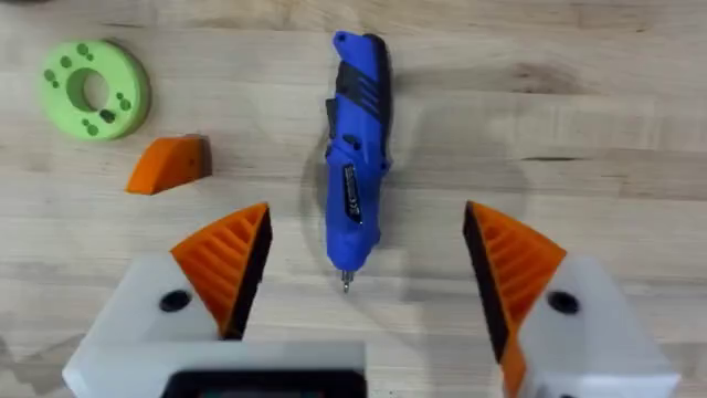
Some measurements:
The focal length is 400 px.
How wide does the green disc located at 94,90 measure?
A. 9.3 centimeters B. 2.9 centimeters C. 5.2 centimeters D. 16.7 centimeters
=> A.
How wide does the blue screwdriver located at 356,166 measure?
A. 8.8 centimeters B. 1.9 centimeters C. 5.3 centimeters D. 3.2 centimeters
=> C.
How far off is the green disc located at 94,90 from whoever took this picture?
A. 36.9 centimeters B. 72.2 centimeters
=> A.
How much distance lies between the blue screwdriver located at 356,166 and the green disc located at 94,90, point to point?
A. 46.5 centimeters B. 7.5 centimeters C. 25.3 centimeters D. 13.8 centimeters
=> C.
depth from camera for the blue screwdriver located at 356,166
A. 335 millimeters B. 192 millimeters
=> A.
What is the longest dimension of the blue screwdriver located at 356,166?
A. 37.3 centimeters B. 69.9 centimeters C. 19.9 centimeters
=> C.
